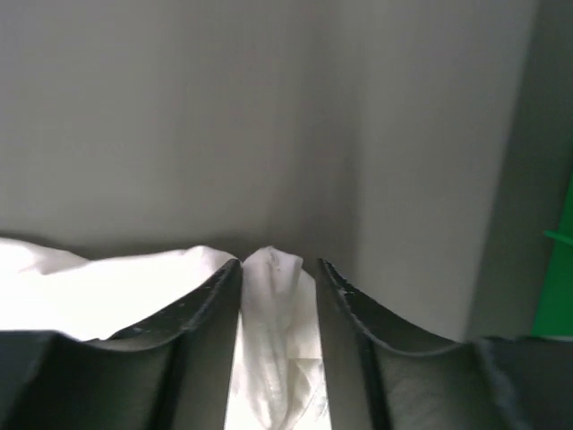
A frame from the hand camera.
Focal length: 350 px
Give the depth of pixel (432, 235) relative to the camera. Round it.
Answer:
About 16 centimeters.
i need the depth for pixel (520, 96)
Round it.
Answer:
It's 15 centimeters away.
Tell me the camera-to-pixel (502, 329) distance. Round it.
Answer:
Approximately 16 centimeters.
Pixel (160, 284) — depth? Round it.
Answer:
The depth is 18 centimeters.
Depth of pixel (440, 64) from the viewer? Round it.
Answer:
15 centimeters.
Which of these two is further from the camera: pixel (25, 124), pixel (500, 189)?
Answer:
The farther one is pixel (25, 124).
